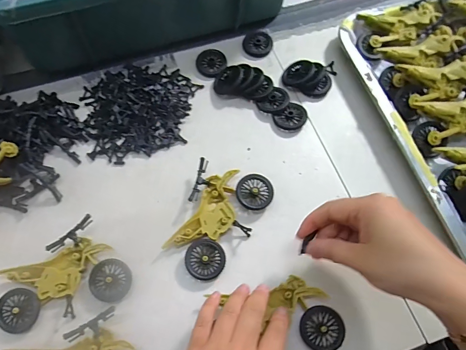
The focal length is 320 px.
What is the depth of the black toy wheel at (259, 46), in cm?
40.9
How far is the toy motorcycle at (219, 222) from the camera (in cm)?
32.5
